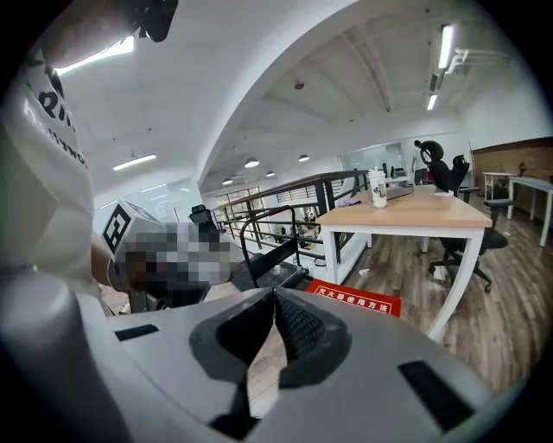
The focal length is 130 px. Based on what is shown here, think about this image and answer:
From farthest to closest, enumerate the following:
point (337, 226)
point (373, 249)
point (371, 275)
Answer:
point (373, 249) → point (371, 275) → point (337, 226)

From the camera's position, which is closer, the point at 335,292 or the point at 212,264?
the point at 212,264

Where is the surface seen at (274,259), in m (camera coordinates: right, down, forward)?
(-0.008, 0.279, 1.012)

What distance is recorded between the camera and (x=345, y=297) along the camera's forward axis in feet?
1.34

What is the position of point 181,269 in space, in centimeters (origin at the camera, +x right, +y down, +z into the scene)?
(-10.3, 5.0, 12.2)

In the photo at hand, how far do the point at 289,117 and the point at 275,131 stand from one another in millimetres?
793

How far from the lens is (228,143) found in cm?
399.1

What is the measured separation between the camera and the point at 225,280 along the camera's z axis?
5.41 inches

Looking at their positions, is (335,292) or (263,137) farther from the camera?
(263,137)

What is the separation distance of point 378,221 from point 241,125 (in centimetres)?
444.8

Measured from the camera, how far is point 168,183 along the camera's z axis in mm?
3581

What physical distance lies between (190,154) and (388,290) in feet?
18.86

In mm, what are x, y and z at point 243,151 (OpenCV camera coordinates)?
(-1295, -2909, 4813)

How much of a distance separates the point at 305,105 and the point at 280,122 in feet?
3.38

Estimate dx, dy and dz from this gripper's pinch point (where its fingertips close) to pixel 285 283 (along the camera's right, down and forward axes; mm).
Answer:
(98, 476, 995)

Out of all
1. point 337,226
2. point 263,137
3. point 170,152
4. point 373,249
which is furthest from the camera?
point 263,137

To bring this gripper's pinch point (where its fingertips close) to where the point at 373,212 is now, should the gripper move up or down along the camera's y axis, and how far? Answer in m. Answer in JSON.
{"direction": "up", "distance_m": 0.111}

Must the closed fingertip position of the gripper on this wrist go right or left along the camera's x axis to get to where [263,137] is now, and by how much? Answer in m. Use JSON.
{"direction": "left", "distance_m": 0.454}

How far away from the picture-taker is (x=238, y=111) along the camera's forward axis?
1372 mm

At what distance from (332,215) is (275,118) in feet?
14.45

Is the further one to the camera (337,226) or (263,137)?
(263,137)

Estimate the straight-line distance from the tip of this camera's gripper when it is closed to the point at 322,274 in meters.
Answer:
1.27

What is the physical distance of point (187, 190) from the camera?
4.07 m

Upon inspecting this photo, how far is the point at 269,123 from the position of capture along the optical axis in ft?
12.18

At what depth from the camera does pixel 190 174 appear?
3936 mm

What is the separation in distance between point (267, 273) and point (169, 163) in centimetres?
477.5

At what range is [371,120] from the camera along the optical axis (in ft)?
12.23
